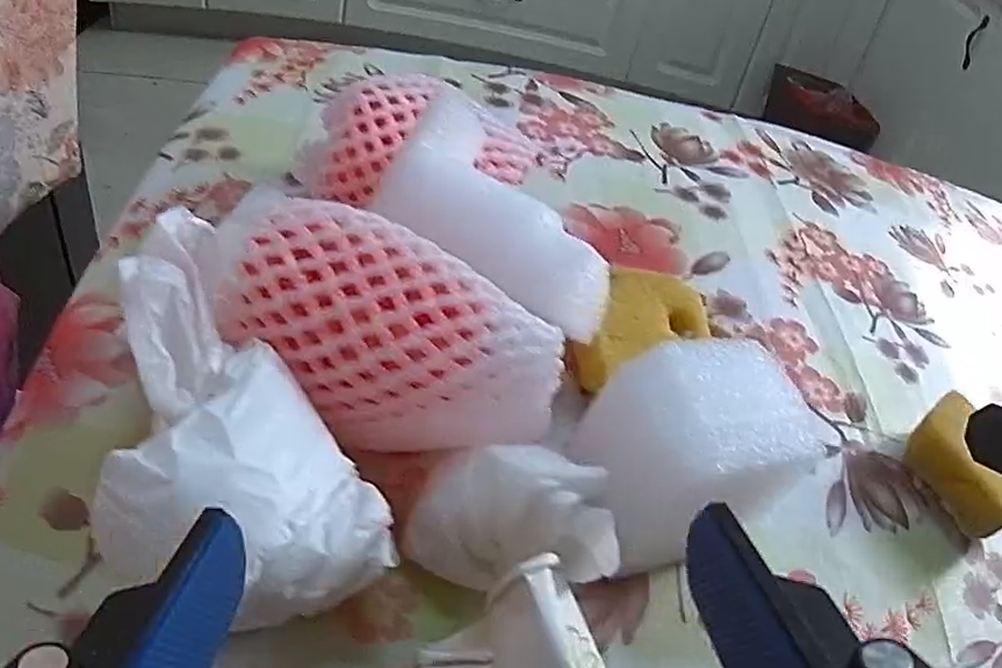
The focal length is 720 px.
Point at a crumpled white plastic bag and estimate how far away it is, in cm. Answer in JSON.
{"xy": [240, 479], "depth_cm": 17.4}
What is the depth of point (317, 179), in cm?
30.7
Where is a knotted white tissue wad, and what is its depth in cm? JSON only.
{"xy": [507, 514], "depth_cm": 19.8}
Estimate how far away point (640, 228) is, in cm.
38.3
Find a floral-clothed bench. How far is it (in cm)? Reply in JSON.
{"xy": [914, 270], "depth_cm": 41.7}
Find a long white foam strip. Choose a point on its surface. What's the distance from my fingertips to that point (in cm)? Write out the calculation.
Where the fingertips would meet: pixel (465, 523), depth ≈ 13.1 cm
Long white foam strip: pixel (484, 212), depth ≈ 24.4 cm
Forward = object depth - fingertip depth = 24.4 - 13.1 = 11.3 cm
Right of the fingertips ≈ 0.6 cm
Down from the fingertips ≈ -7.7 cm
Straight-line distance = sqrt(forward^2 + right^2 + down^2) = sqrt(11.3^2 + 0.6^2 + (-7.7)^2) = 13.7 cm
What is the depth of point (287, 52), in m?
0.460
